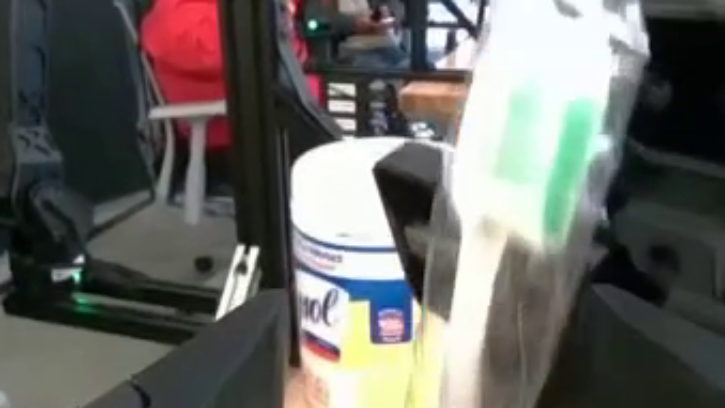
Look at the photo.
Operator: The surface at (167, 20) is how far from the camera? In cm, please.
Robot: 184.9 cm
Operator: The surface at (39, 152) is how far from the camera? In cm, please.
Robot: 60.9 cm
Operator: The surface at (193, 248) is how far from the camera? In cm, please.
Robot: 265.9 cm
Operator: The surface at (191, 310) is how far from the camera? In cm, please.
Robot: 64.0 cm
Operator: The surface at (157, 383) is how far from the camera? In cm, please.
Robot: 7.5 cm
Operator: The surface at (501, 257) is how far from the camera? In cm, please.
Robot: 10.2 cm
